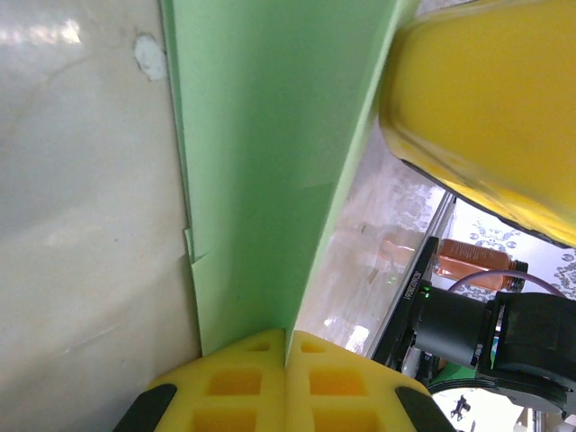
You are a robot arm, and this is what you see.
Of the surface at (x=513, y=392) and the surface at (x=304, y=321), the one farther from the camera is the surface at (x=513, y=392).
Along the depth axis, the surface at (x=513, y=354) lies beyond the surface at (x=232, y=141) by 214 millimeters.
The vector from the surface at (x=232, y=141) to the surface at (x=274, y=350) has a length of 47 millimeters.
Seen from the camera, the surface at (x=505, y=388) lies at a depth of 270 millimeters.
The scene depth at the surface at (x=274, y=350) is 78 millimeters.
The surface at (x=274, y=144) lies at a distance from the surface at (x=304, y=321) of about 84 millimeters.
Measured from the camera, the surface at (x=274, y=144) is 59 millimeters away.
